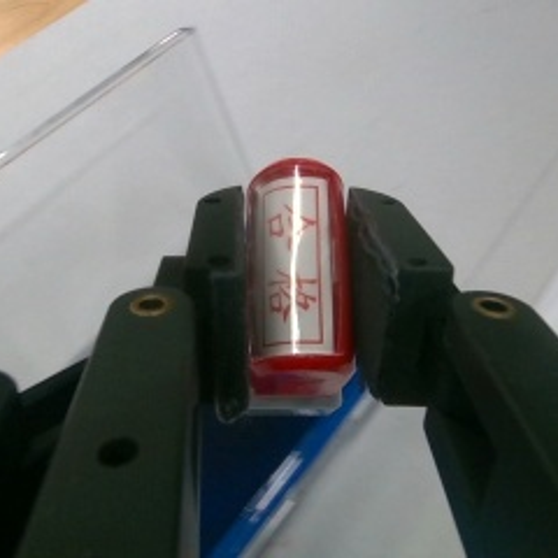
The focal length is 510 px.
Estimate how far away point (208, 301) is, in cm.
8.5
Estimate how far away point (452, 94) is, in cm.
28.3
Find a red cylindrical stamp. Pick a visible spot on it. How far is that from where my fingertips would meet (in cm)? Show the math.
Where the fingertips would meet: at (282, 257), depth ≈ 10.8 cm
Red cylindrical stamp: at (296, 210), depth ≈ 10.4 cm
Ahead = object depth − fingertip depth = 10.4 − 10.8 = -0.4 cm
Right of the fingertips ≈ 0.3 cm
Down from the fingertips ≈ -0.9 cm
Straight-line distance = √(ahead² + right² + down²) = √((-0.4)² + 0.3² + (-0.9)²) = 1.0 cm
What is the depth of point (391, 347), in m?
0.09
